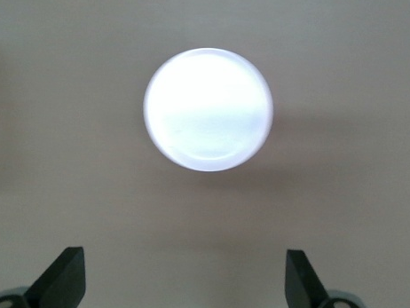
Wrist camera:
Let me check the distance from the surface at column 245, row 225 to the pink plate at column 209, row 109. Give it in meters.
0.201

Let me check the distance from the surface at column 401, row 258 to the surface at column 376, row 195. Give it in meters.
0.120

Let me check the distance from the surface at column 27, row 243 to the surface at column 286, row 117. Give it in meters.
0.503

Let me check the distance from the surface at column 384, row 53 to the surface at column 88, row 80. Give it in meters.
0.445

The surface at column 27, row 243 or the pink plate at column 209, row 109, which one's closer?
pink plate at column 209, row 109

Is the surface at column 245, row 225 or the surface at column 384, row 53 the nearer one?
surface at column 384, row 53

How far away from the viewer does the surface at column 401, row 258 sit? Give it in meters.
0.560

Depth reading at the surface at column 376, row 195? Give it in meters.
0.535

